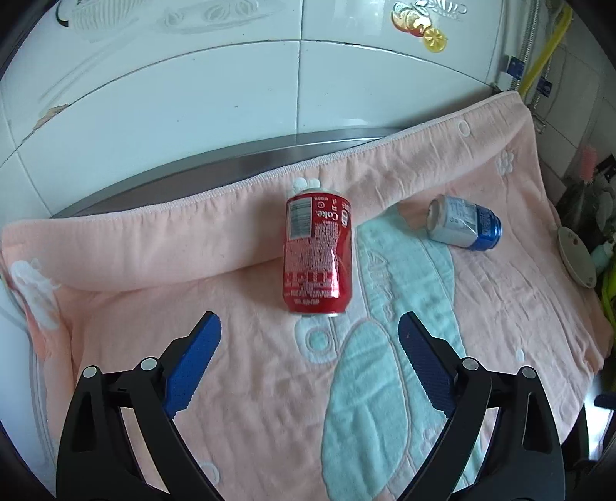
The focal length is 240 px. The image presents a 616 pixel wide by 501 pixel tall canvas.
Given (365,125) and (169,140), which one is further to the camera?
(365,125)

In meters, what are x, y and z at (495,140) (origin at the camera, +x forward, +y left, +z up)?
(0.252, -0.284, 0.166)

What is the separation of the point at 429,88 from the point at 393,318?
300 mm

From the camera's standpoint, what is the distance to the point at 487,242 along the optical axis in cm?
26.5

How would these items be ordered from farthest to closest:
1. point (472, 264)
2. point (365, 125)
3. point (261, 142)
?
point (472, 264)
point (365, 125)
point (261, 142)

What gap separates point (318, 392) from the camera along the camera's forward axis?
0.616ft

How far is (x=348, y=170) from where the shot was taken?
0.257 metres

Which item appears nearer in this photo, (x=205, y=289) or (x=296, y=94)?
(x=296, y=94)

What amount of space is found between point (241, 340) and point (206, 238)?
110 millimetres

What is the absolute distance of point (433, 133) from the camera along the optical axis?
252 millimetres

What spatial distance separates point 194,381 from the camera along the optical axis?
75mm

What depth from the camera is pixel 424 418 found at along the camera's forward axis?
16.9 cm

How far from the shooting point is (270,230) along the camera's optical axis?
0.252 m

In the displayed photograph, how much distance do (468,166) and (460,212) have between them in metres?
0.068

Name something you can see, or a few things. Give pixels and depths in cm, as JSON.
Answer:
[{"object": "tiled wall", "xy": [270, 89], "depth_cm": 19.0}, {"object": "pink towel", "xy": [154, 308], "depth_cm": 21.9}, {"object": "red Coke can", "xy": [318, 253], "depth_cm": 19.5}]

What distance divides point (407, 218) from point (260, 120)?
24.3cm

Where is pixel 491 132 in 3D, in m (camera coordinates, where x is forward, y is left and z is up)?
(0.246, -0.273, 0.175)

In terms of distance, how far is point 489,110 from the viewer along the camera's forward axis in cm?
23.5
